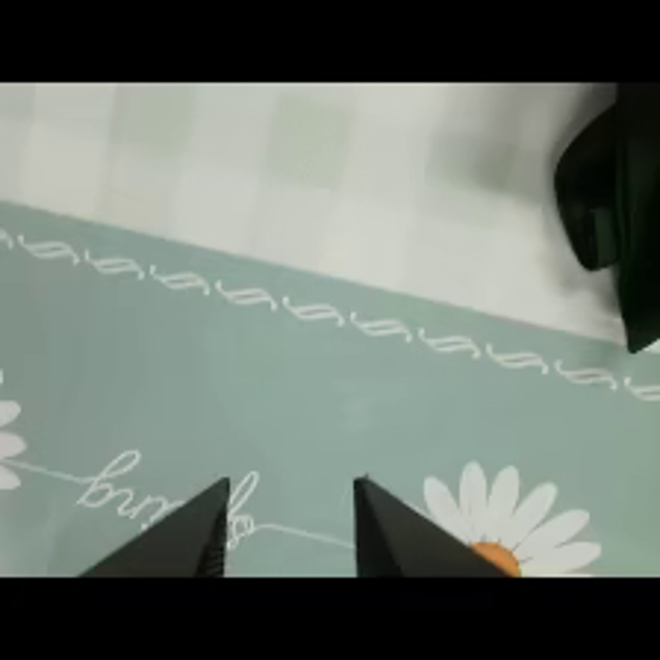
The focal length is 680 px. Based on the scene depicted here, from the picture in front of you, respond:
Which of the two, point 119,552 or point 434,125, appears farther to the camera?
point 434,125

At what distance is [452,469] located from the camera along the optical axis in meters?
0.355

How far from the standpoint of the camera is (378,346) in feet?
1.144

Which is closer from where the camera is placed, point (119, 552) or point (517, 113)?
point (119, 552)

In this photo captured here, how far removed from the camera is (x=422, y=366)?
34.9 cm

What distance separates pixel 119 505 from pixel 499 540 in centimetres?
20.6

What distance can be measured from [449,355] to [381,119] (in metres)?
0.123

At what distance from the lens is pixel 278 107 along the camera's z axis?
13.25 inches

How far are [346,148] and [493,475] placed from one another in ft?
0.605

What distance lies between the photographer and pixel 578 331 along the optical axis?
13.43 inches

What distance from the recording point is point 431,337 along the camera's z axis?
1.137 ft

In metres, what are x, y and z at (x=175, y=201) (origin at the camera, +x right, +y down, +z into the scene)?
(-0.057, -0.085, 0.346)

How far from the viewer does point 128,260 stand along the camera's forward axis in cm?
35.2

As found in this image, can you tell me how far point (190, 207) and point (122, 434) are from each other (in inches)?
4.96

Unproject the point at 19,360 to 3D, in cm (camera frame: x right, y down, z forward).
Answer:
(-14.4, -0.3, 36.3)

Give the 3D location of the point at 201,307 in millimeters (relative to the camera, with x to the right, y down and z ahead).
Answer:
(-44, -31, 352)

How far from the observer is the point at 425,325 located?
1.134ft

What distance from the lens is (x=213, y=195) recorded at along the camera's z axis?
0.344m

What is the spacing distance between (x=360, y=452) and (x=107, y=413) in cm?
13.7

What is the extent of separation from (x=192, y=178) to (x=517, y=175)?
162mm
